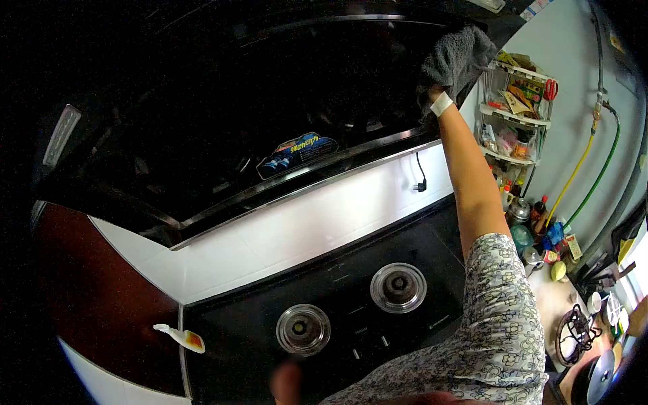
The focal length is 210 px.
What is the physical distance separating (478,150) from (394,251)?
2.638 feet

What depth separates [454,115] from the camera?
286 mm

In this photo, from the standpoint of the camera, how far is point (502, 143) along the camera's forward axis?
70.6 centimetres

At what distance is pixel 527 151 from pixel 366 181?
793 mm

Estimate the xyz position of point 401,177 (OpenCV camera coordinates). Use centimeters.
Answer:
(21.5, -11.7, 79.5)

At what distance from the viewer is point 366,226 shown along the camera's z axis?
2.830 feet

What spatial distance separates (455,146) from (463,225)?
12.3cm

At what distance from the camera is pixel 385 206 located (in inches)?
33.25

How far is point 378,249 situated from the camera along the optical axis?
99.0 centimetres

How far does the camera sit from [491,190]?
0.25 m

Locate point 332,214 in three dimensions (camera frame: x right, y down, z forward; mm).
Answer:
(-52, 30, 749)

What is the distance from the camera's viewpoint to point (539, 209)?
0.70 metres

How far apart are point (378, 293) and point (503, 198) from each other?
2.407ft

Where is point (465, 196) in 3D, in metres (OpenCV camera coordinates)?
(0.174, -0.015, 0.270)

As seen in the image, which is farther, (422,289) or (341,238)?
(341,238)

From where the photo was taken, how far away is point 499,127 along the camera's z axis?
730 millimetres

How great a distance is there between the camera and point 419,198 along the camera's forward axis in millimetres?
876

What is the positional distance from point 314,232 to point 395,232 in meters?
0.40

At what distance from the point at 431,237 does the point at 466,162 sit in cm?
81.5
